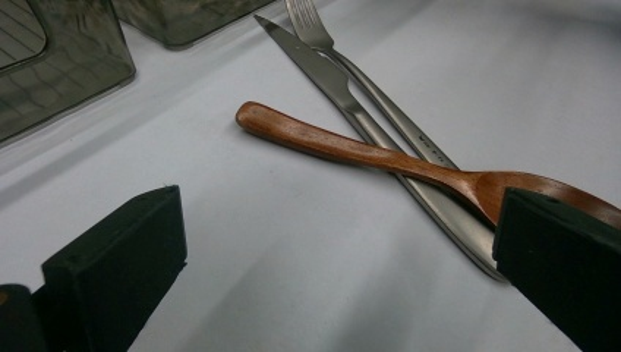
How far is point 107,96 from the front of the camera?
0.565 feet

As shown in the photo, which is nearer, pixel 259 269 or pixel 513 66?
pixel 259 269

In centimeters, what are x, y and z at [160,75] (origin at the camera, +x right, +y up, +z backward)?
(-8.9, 5.9, -18.7)

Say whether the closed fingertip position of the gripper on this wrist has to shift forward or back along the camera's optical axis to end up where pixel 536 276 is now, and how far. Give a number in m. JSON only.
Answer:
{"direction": "back", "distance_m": 0.043}

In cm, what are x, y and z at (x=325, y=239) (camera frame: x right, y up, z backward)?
(0.7, -2.7, -13.6)

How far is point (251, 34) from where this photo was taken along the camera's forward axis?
0.224 m

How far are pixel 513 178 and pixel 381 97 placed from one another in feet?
0.268

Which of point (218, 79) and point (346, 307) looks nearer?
point (346, 307)

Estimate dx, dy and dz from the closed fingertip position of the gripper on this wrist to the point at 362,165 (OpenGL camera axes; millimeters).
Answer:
(16, 13, -42)

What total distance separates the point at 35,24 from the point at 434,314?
200mm

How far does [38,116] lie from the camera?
0.150m

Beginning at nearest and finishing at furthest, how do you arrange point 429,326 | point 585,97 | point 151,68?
point 429,326 → point 151,68 → point 585,97

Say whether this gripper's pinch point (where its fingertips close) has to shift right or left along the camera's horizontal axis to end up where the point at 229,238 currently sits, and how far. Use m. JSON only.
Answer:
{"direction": "left", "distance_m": 0.043}

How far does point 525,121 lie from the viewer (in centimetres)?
20.2

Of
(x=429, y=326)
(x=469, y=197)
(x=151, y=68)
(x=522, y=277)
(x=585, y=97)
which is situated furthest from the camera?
(x=585, y=97)

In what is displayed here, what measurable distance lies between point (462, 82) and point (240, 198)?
173 mm

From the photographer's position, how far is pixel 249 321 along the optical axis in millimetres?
113

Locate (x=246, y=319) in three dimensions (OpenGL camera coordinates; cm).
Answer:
(-2.3, -5.1, -11.4)

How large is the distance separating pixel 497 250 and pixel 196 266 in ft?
0.335

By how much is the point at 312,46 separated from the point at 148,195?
6.91 inches

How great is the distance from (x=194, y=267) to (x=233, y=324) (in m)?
0.027

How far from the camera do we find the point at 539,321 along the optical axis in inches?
4.90

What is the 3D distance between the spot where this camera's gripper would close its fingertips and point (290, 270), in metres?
0.037

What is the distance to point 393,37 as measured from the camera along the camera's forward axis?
0.245 meters

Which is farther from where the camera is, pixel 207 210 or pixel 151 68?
pixel 151 68

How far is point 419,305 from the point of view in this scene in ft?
0.405

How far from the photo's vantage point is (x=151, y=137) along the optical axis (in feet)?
0.520
